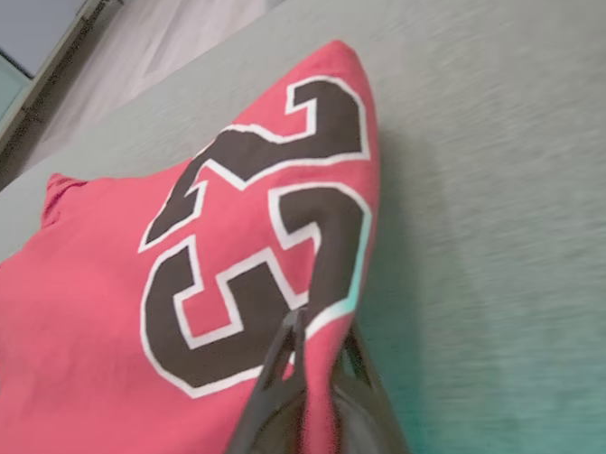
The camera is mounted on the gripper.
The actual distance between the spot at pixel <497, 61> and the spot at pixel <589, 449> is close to 125mm.
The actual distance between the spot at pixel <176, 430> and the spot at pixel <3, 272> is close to 162mm.
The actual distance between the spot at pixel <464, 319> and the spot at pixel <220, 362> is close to 64mm.
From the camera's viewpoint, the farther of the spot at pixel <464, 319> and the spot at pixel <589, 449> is the spot at pixel <464, 319>.
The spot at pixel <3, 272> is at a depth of 220mm.
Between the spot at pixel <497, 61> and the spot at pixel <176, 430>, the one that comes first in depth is the spot at pixel <176, 430>.
